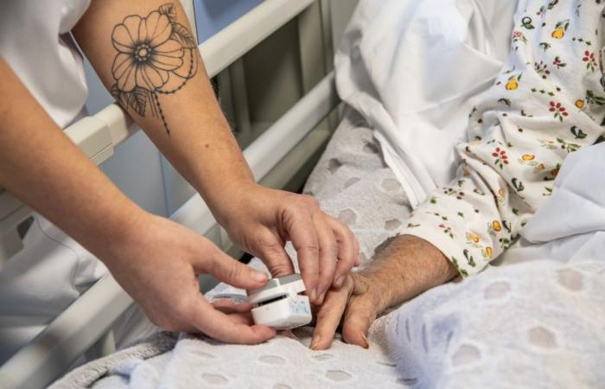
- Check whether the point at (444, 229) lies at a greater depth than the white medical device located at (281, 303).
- Yes.
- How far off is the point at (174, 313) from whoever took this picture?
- Roughly 98.9 cm.
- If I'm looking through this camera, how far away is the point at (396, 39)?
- Roughly 148.1 cm.
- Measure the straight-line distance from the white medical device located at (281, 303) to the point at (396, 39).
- Roughly 54.1 cm.
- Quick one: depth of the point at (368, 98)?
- Roughly 148.1 cm.
